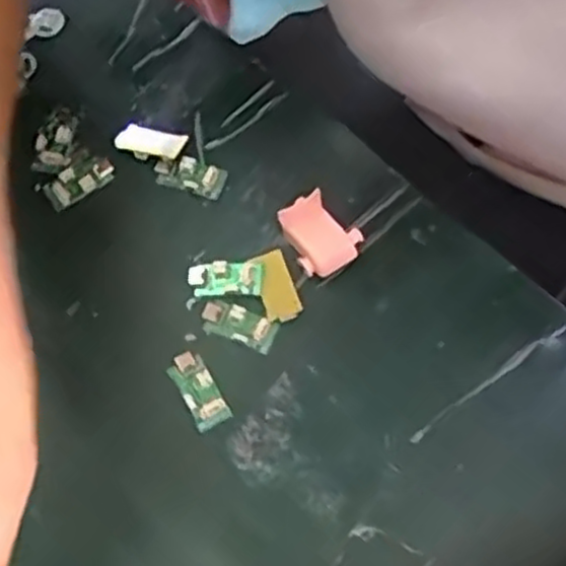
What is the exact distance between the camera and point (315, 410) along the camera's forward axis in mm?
302

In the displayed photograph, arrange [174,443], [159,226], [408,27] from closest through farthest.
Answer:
[408,27]
[174,443]
[159,226]

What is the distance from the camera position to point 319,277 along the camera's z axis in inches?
12.65

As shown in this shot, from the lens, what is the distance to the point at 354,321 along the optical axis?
0.312 metres

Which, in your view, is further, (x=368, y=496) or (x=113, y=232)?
(x=113, y=232)

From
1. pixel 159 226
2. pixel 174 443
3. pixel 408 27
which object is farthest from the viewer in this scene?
pixel 159 226

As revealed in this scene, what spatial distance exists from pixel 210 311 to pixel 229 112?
101 mm

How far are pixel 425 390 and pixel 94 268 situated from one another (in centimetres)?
15.3

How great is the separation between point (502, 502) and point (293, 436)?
85 millimetres

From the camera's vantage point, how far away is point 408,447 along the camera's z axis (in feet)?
0.972

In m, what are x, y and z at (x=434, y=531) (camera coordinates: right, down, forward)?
(0.058, 0.095, 0.283)

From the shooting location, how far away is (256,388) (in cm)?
30.8

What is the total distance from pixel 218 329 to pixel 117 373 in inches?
1.82

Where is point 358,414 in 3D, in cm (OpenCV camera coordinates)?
(3.1, 5.3, 30.0)

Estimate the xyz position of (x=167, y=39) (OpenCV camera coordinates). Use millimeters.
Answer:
(-57, -120, 379)

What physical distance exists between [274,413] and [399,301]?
7.0cm

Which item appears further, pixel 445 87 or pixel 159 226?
pixel 159 226

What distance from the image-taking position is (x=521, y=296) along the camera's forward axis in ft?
1.051

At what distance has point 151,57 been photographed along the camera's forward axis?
37.5cm

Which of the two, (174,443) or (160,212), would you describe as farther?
(160,212)

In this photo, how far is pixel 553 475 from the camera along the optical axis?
0.287 meters

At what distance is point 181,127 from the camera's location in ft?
1.175

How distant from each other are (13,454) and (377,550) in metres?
0.148
